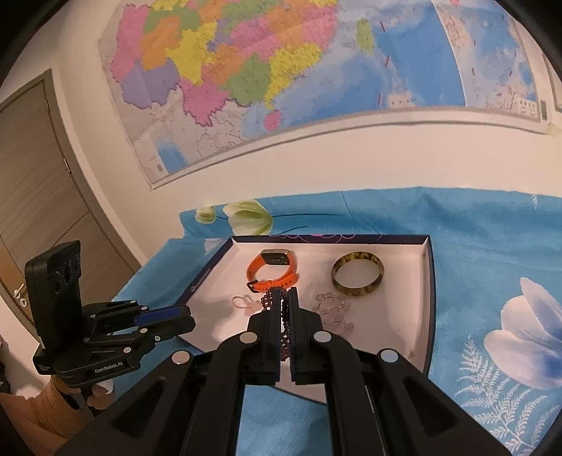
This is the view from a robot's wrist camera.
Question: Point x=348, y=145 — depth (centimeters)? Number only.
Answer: 26.8

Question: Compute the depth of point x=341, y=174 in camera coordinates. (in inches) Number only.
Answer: 11.9

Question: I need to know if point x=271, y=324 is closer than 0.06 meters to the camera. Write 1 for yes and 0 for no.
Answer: 0

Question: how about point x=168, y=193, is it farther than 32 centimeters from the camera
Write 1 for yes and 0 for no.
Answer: 1

